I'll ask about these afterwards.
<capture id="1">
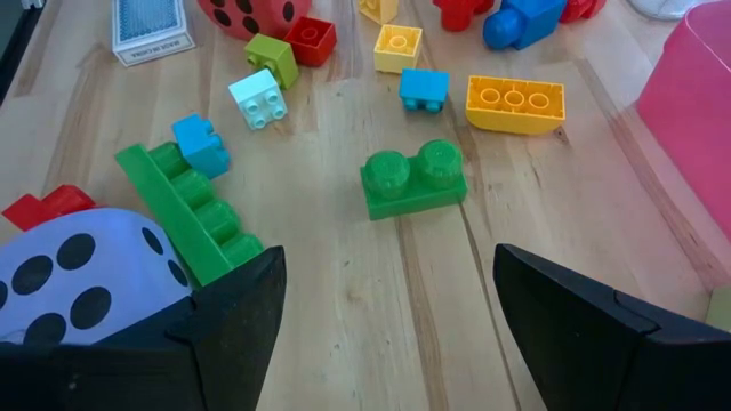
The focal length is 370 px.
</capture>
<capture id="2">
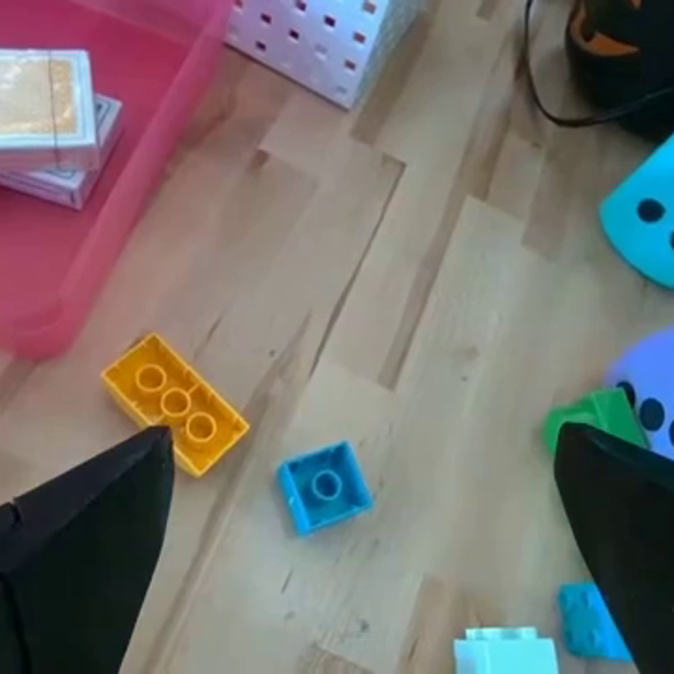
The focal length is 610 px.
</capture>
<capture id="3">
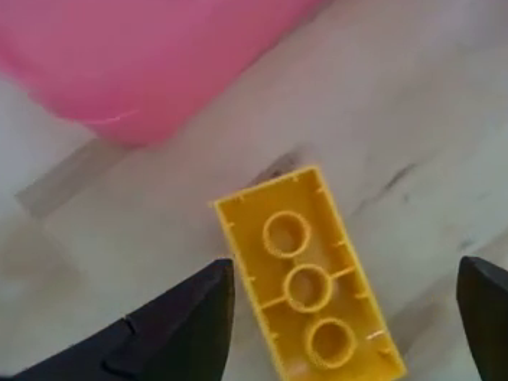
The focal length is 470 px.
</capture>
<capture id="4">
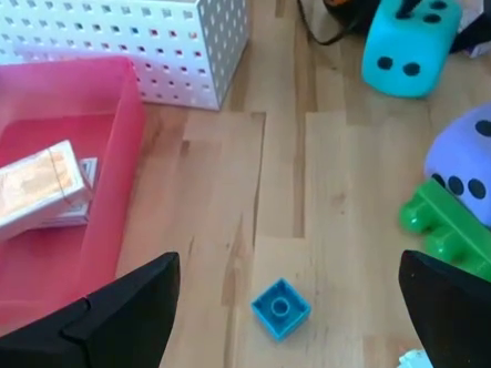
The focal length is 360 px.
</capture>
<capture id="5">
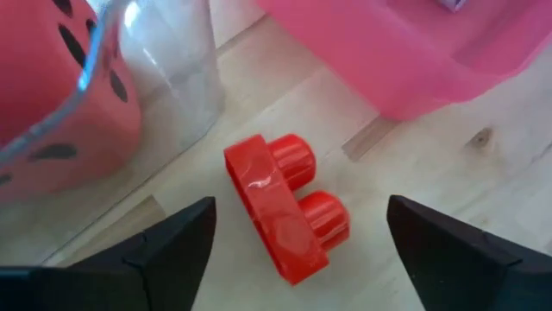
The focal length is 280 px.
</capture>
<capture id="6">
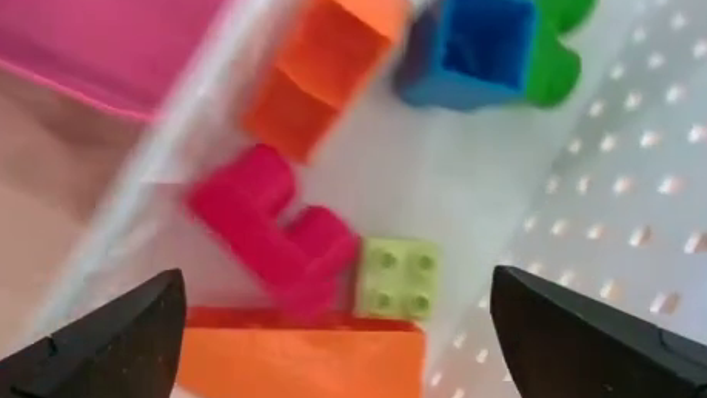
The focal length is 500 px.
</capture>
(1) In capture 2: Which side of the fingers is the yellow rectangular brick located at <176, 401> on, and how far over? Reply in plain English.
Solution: 7 centimeters to the left, more or less.
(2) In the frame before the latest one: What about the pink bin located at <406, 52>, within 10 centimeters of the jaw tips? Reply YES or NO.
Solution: YES
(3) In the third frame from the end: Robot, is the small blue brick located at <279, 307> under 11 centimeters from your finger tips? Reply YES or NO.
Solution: NO
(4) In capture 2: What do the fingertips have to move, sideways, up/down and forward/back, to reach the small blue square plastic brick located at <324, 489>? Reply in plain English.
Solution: To get to the small blue square plastic brick located at <324, 489>: 1 centimeter to the left, 10 centimeters down and 14 centimeters forward.
